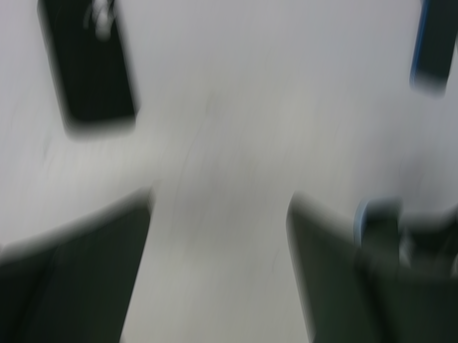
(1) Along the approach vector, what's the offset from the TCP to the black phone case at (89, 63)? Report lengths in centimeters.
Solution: 21.0
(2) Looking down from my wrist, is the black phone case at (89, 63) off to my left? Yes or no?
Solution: yes
